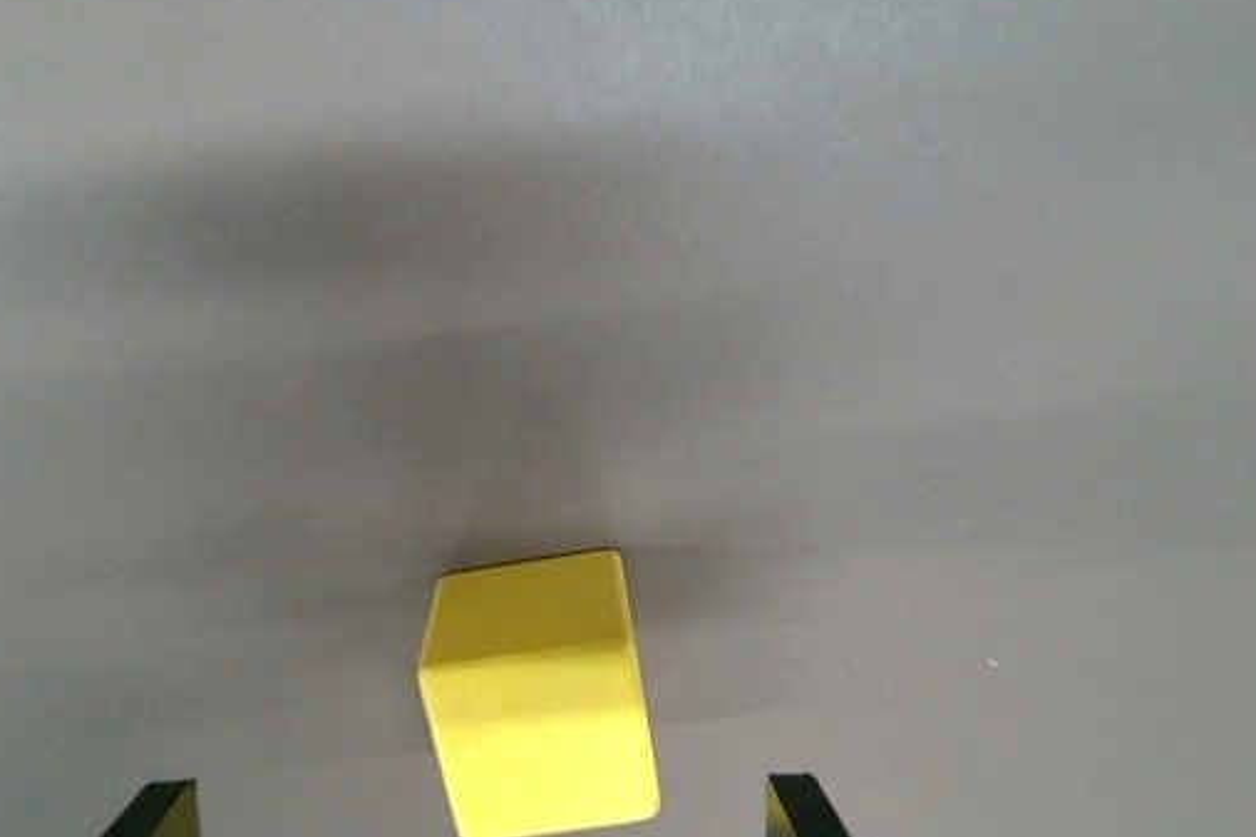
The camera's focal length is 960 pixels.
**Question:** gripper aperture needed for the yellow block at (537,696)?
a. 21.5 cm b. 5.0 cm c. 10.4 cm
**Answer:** b

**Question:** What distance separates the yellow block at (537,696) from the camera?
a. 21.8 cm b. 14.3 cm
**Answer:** a

